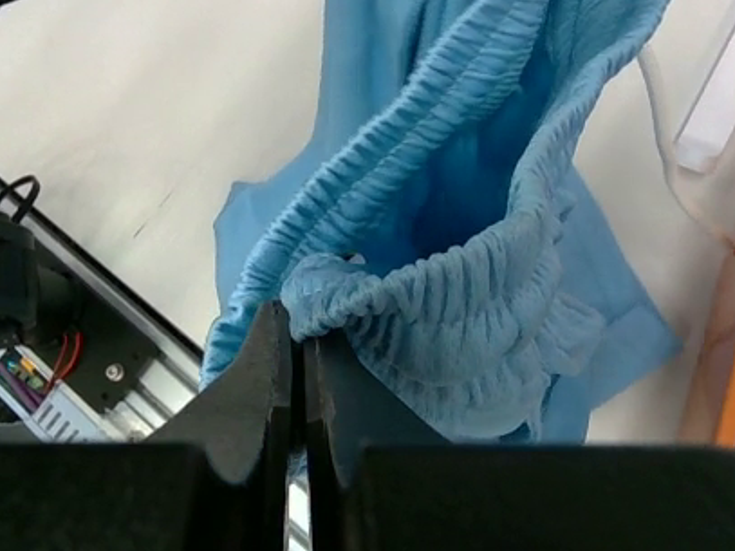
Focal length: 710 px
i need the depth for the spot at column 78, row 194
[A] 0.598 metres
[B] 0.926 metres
A
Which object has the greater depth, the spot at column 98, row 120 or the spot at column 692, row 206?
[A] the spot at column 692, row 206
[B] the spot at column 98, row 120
B
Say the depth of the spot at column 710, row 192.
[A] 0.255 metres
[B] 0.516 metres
B
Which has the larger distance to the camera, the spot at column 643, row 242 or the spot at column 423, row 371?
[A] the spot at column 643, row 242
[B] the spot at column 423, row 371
A
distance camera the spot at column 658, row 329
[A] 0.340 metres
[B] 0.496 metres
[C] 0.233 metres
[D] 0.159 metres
B
